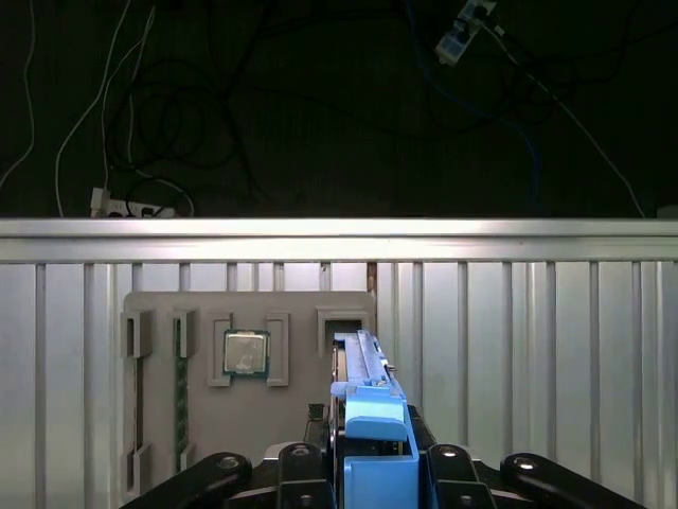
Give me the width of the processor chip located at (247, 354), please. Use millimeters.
35

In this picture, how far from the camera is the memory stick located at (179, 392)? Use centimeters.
32.9

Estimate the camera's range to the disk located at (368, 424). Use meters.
0.120

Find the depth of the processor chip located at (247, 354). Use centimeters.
33.5

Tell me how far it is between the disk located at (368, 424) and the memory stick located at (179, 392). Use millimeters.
256

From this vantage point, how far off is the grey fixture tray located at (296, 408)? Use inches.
13.7

